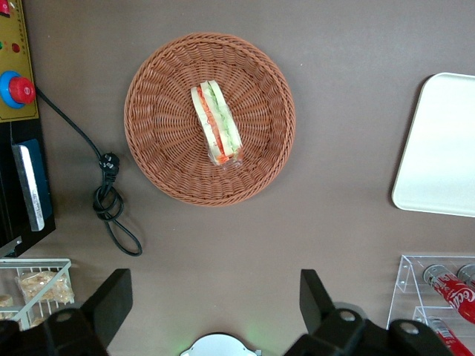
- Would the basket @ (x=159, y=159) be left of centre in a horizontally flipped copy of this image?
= no
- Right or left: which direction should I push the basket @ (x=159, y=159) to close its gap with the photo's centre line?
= right
